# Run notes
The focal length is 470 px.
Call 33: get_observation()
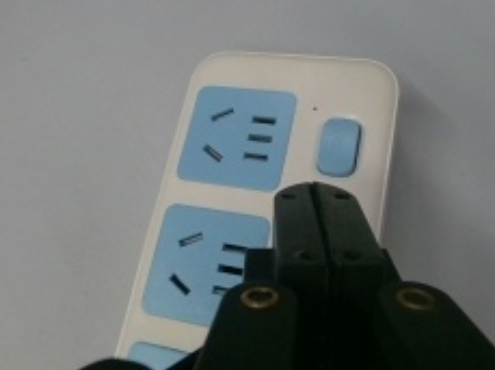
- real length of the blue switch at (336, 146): 1.8 cm
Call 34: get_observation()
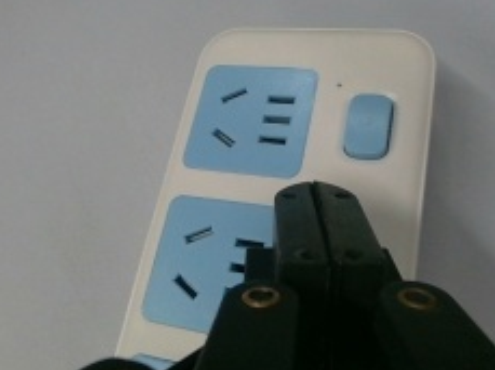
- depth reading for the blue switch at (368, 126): 12.3 cm
